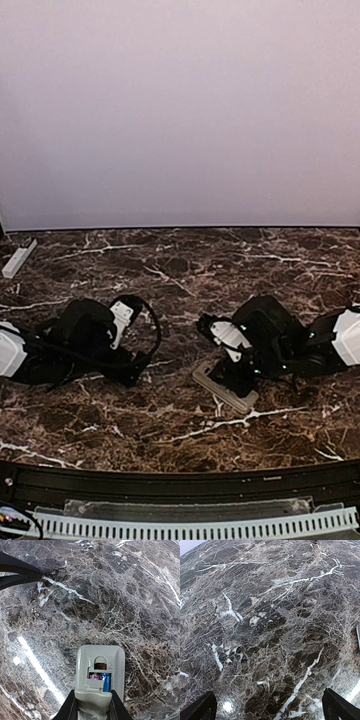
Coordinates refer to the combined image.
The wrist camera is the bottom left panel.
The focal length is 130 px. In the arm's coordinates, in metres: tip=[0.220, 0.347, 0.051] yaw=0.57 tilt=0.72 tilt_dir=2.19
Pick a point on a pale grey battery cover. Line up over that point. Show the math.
Pale grey battery cover: at (91, 697)
Going straight down, the gripper lands at: (93, 695)
Error right in the picture ≈ -0.002 m
Error up in the picture ≈ 0.001 m
Picture right, in the arm's axes = (cos(yaw), sin(yaw)) = (cos(0.57), sin(0.57)) = (0.842, 0.540)
Picture up, in the arm's axes = (-sin(yaw), cos(yaw)) = (-0.540, 0.842)
Move = error right * picture right + error up * picture up = -0.002 * (0.842, 0.540) + 0.001 * (-0.540, 0.842) = (-0.002, 0.000) m
New position = tip + move = (0.220, 0.347) + (-0.002, 0.000) = (0.218, 0.347) m
Length of the move = sqrt((-0.002)^2 + 0.000^2) = 0.002 m
Lined up before moving (within 0.02 m)? 0.002 < 0.02, so yes
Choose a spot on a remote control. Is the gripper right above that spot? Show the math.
Remote control: at (100, 658)
Going straight down, the gripper lands at: (93, 695)
Error right in the picture ≈ 0.006 m
Error up in the picture ≈ 0.031 m
Picture right, in the arm's axes = (cos(yaw), sin(yaw)) = (cos(0.57), sin(0.57)) = (0.842, 0.540)
Picture up, in the arm's axes = (-sin(yaw), cos(yaw)) = (-0.540, 0.842)
Move = error right * picture right + error up * picture up = 0.006 * (0.842, 0.540) + 0.031 * (-0.540, 0.842) = (-0.012, 0.029) m
New position = tip + move = (0.220, 0.347) + (-0.012, 0.029) = (0.208, 0.376) m
Length of the move = sqrt((-0.012)^2 + 0.029^2) = 0.031 m
Lined up (within 0.02 m)? 0.031 >= 0.02, so no
